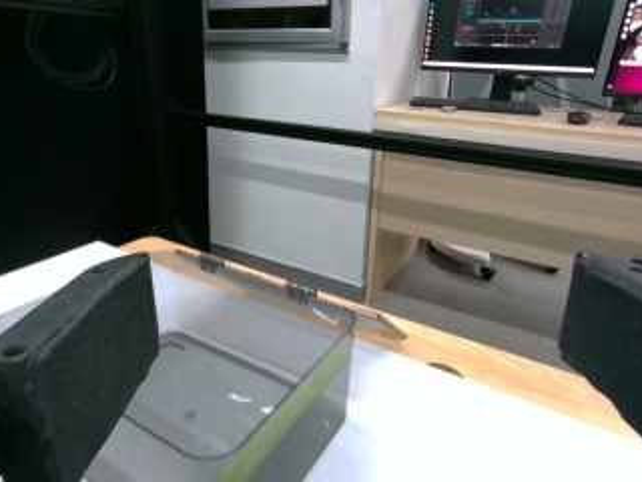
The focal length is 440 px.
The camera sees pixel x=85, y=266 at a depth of 24.1 inches.
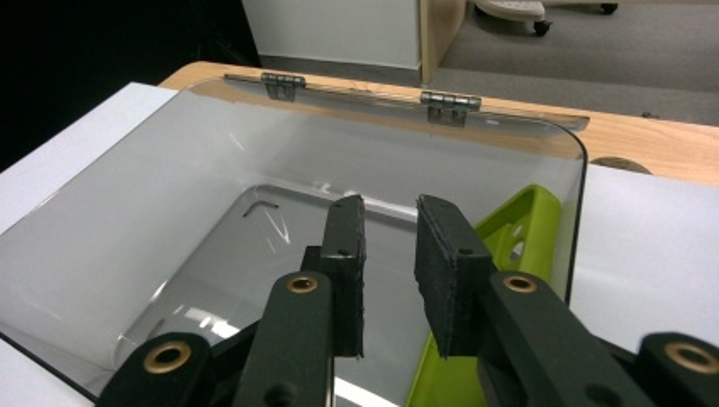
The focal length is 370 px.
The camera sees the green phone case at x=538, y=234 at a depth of 6.1 inches.
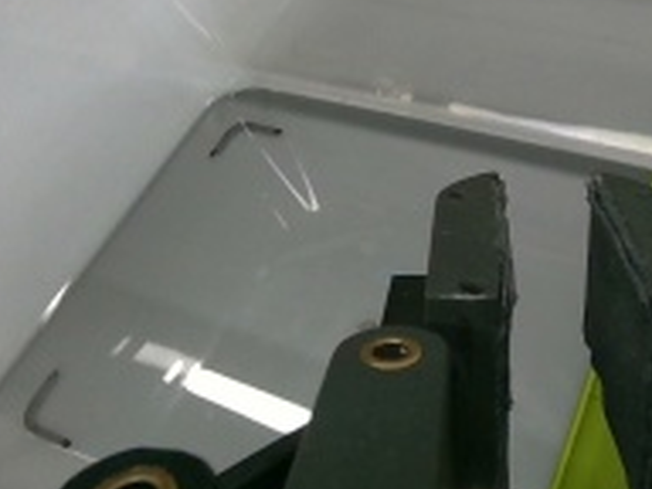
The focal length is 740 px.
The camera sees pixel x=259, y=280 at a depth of 10.0 inches.
